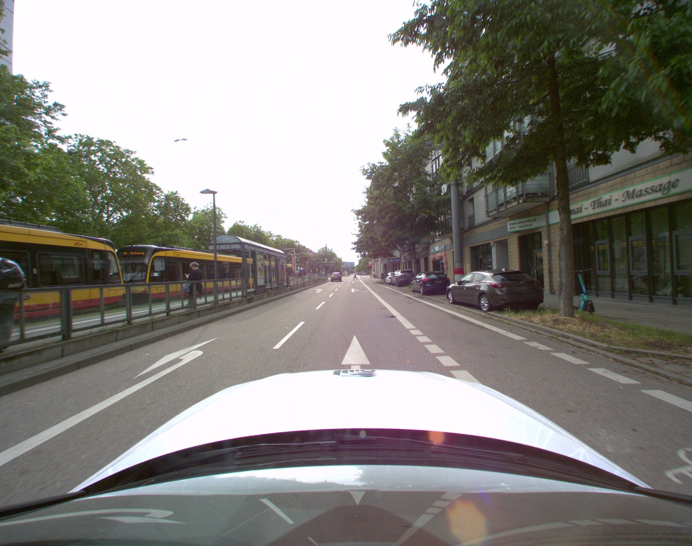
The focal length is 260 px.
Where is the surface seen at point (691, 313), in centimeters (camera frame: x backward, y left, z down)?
(-643, -847, 104)

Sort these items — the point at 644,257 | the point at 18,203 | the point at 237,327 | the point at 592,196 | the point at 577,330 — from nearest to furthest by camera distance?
the point at 577,330 < the point at 237,327 < the point at 644,257 < the point at 592,196 < the point at 18,203

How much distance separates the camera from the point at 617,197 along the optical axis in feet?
28.8

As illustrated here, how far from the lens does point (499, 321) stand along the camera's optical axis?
24.0 ft

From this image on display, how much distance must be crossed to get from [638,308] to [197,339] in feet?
39.2

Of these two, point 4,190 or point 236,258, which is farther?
point 236,258

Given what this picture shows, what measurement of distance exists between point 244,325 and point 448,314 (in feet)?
21.5

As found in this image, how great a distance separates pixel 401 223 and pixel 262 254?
39.9ft

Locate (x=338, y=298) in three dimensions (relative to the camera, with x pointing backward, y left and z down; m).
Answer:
(-15.49, 0.76, 1.60)

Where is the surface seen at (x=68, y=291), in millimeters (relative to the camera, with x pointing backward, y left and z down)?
(-4779, 5211, 364)

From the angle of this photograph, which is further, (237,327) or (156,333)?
(237,327)

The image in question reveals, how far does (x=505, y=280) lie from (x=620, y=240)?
18.5 feet

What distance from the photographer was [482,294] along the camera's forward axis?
354 inches

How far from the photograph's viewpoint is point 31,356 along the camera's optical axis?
408 cm

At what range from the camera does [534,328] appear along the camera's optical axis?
6.19 metres

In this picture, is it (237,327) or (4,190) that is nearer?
(237,327)

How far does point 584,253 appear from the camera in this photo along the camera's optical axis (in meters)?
10.7

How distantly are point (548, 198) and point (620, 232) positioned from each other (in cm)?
291

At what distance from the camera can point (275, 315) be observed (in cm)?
946

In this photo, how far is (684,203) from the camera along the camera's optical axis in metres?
7.73

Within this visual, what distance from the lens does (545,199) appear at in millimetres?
11683

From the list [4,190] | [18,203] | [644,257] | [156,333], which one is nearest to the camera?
[156,333]

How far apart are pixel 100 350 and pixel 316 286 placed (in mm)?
24299
